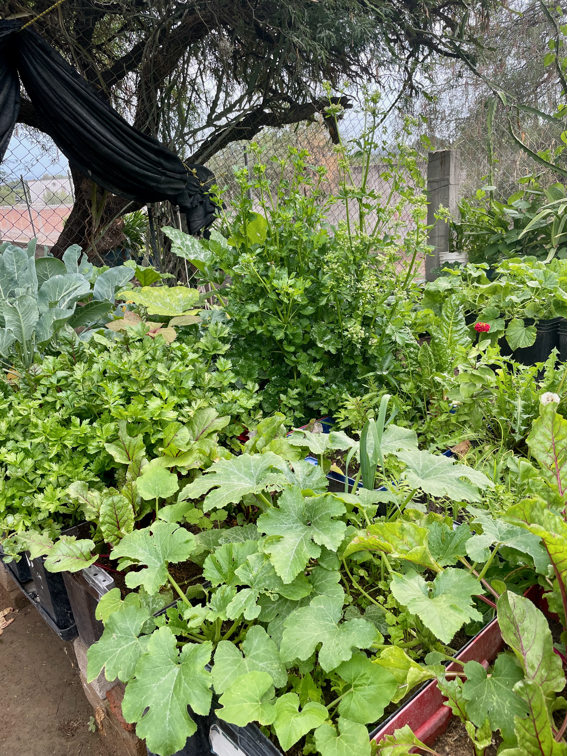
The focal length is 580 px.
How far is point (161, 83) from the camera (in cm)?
328.3
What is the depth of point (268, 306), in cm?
151.7
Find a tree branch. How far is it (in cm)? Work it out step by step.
Pixel: (262, 122)
Opposite edges: (189, 158), (348, 97)
Span in pixels = √((348 − 189)² + (158 − 97)²) = 170 px
True span ≈ 109.0 cm
Depth = focal length × true span / span in pixels = 580 × 109.0 / 170 = 371.9 cm
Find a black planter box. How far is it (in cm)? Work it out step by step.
Pixel: (87, 599)
Opposite edges: (87, 567), (88, 646)
Span in pixels = √((88 − 87)² + (646 − 567)²) = 79 px
True span ≈ 15.3 cm
Depth = focal length × true span / span in pixels = 580 × 15.3 / 79 = 112.3 cm
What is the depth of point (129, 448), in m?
1.192
